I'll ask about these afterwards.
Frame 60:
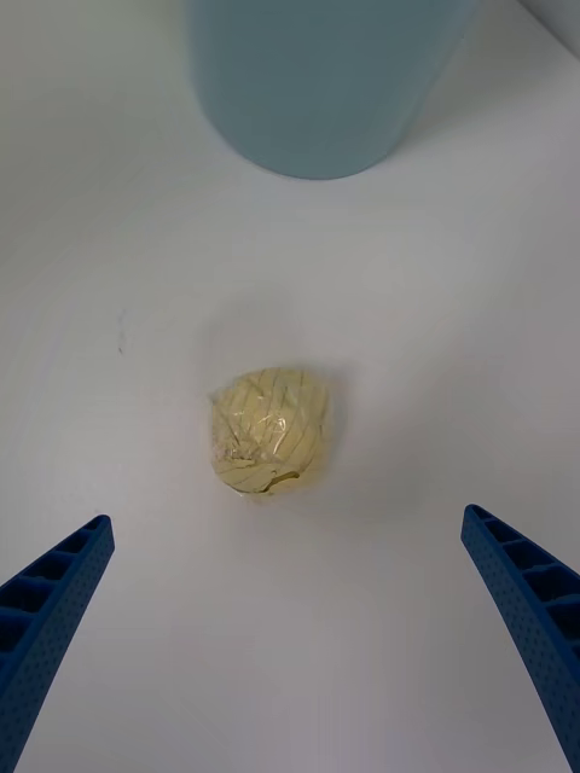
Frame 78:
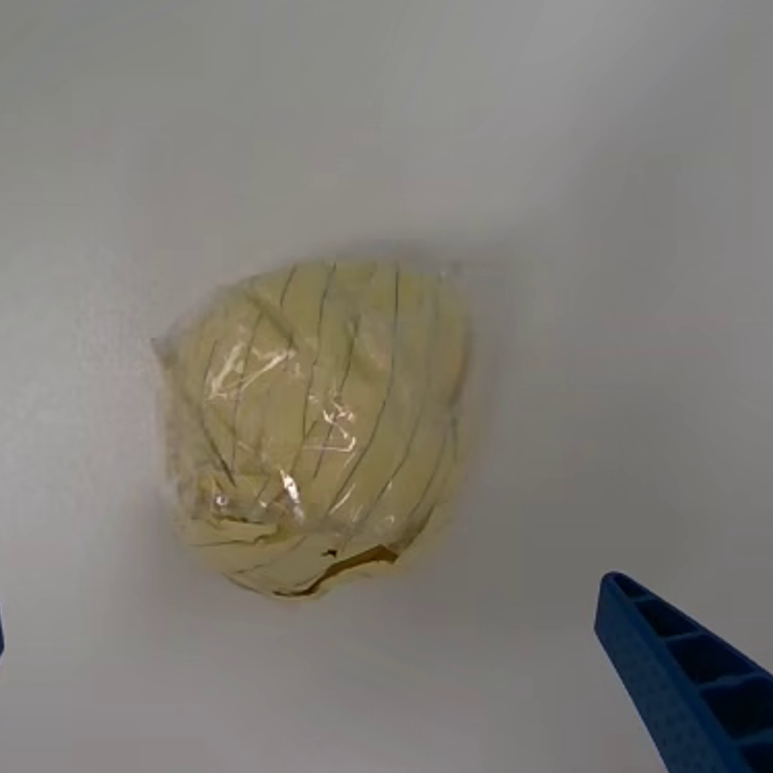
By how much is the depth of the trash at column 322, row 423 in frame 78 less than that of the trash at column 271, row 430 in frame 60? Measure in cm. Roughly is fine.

8 centimetres

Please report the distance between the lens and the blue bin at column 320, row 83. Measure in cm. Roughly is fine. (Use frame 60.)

21 centimetres

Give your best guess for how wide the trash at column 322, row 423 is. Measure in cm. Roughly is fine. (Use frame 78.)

5 centimetres

